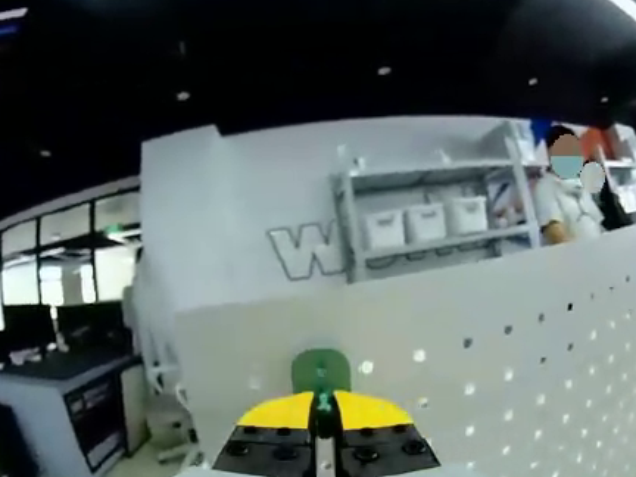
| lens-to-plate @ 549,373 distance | 13cm |
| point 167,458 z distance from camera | 155cm |
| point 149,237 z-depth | 233cm |
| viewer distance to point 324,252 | 261cm |
